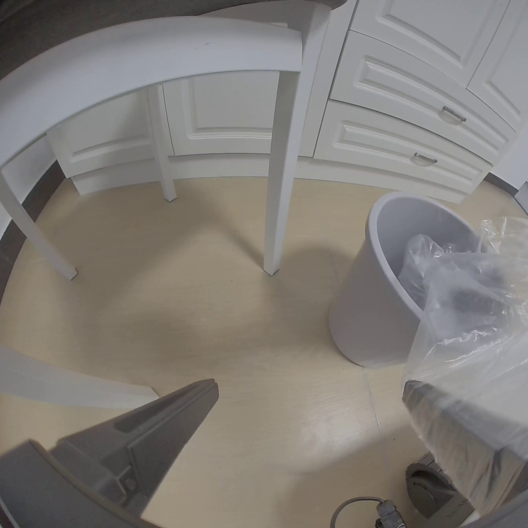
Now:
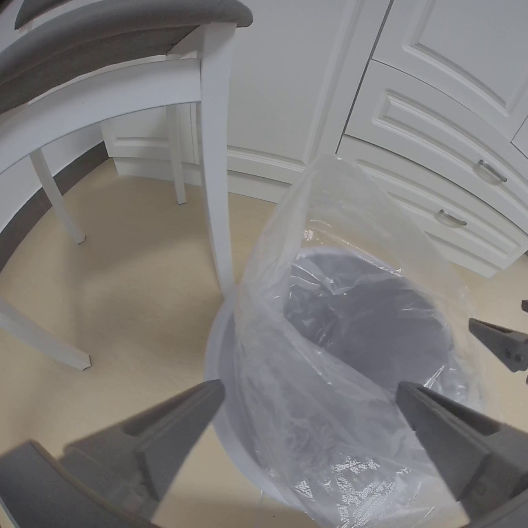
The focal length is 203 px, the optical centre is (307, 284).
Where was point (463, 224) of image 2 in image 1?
[434, 162]
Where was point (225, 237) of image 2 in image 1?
[287, 205]
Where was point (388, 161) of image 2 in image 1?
[369, 118]
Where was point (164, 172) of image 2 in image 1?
[137, 175]
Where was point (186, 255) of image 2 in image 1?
[207, 246]
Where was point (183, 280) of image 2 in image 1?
[219, 270]
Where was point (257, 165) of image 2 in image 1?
[245, 142]
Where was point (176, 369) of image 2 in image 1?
[259, 353]
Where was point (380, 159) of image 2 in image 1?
[362, 117]
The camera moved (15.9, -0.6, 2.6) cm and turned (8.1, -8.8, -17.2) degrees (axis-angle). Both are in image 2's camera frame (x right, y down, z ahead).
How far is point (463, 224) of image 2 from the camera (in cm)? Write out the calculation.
In image 1: (434, 162)
Lens distortion: too large to triangulate
Depth by eye ≈ 52.6 cm
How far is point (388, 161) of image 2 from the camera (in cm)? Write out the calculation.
In image 1: (369, 118)
Lens distortion: too large to triangulate
Depth by eye ≈ 44.6 cm
